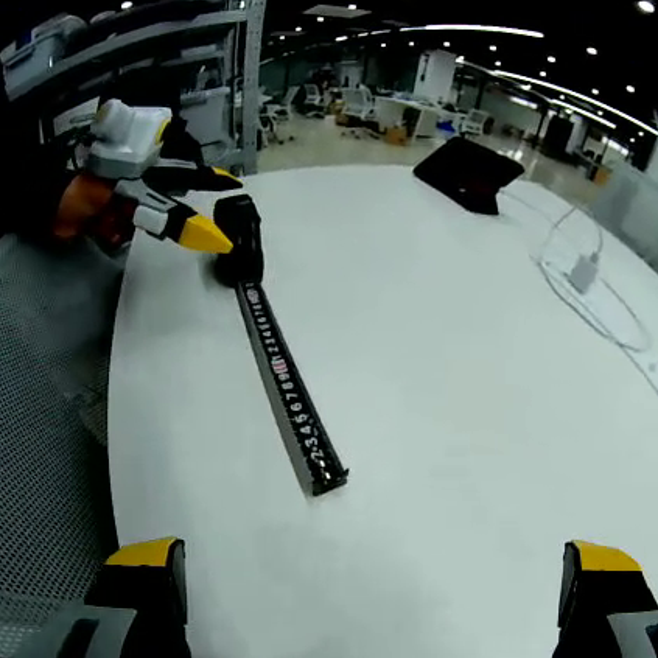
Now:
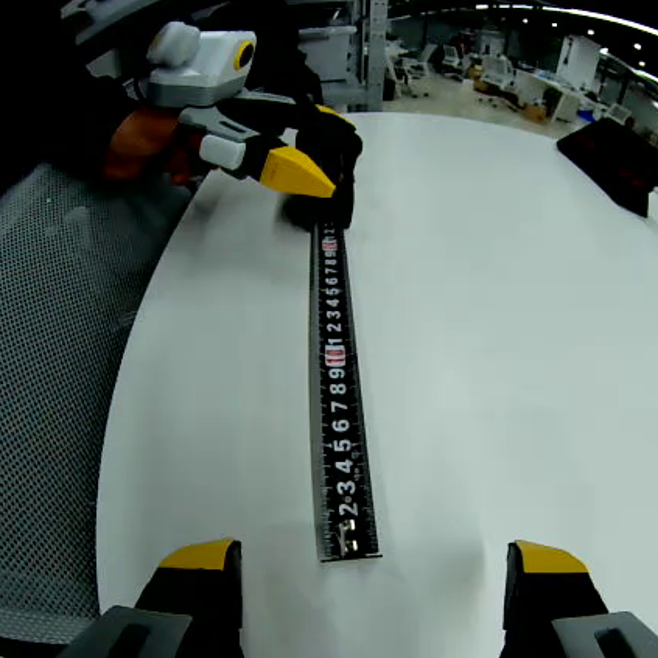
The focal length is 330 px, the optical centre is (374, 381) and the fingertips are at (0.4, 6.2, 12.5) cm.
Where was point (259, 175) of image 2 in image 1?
[177, 237]
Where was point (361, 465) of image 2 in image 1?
[319, 431]
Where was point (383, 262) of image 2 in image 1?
[295, 299]
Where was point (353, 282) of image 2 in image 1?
[278, 317]
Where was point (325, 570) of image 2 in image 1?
[314, 504]
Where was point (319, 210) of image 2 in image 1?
[240, 268]
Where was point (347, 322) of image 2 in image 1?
[281, 344]
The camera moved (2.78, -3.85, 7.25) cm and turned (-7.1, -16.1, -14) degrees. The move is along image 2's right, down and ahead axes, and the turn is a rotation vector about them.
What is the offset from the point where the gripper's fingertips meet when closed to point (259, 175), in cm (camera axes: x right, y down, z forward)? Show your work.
Same point in image 1: (177, 237)
Lens distortion: too large to triangulate
Depth ≈ 19.0 cm
Right of the camera ≈ -8.1 cm
Down from the camera ≈ -14.7 cm
From the fingertips = (right, down, depth) - fingertips = (-8.1, -14.7, 19.0) - (0.4, 6.2, 12.5) = (-8.5, -20.9, 6.5) cm
Would closing now pinch that exact spot? no
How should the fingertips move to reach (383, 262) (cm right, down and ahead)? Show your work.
Same point in image 1: (295, 299)
Lens distortion: too large to triangulate
Depth ≈ 22.1 cm
Right of the camera ≈ 0.7 cm
Down from the camera ≈ -8.4 cm
From the fingertips = (right, down, depth) - fingertips = (0.7, -8.4, 22.1) - (0.4, 6.2, 12.5) = (0.3, -14.6, 9.6) cm
Would closing now pinch that exact spot? no
